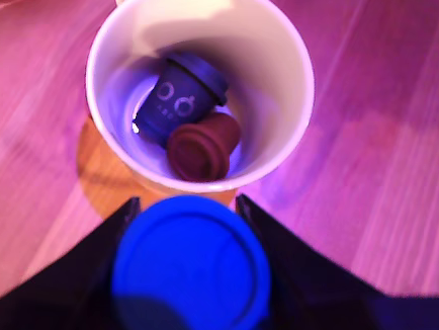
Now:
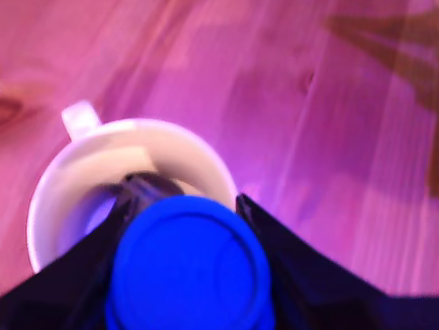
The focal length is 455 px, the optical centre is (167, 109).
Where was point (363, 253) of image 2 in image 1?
[404, 153]
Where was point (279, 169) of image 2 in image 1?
[327, 65]
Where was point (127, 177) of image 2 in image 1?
[179, 51]
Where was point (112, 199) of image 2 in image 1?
[154, 78]
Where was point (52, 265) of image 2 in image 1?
on the gripper
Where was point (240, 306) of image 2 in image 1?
on the gripper
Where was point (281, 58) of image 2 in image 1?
out of view
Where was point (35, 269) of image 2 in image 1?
[95, 119]
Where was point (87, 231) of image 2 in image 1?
[126, 106]
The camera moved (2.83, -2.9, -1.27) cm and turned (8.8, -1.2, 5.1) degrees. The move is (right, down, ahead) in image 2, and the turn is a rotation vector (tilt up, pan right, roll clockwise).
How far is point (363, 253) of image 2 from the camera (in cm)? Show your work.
In image 1: (404, 153)
Lens distortion: small
Without the rotation = (404, 153) rotated by (-8.8, 1.2, -5.1) degrees = (428, 203)
Parallax in x = 428 - 363 = 65 px
Pixels from centre = 428 - 167 = 261 px
Depth = (focal length * move right - pixels from centre * move ahead) / parallax = (455 * 2.83 - 261 * (-1.27)) / 65 = (1287.65 - (-331.47)) / 65 = 1619.12 / 65 = 24.9 cm
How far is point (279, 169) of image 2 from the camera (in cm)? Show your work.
In image 1: (327, 65)
Lens distortion: small
Without the rotation = (327, 65) rotated by (-8.8, 1.2, -5.1) degrees = (335, 120)
Parallax in x = 335 - 279 = 56 px
Pixels from centre = 335 - 167 = 168 px
Depth = (focal length * move right - pixels from centre * move ahead) / parallax = (455 * 2.83 - 168 * (-1.27)) / 56 = (1287.65 - (-213.36)) / 56 = 1501.01 / 56 = 26.8 cm
